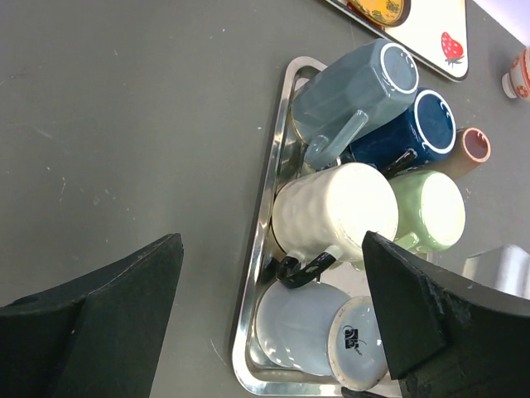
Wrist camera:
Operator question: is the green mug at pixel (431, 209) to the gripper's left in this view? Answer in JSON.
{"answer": false}
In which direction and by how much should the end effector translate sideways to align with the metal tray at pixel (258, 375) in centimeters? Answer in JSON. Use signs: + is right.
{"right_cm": -1.0}
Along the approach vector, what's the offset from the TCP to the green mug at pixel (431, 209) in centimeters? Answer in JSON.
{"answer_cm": 11.0}
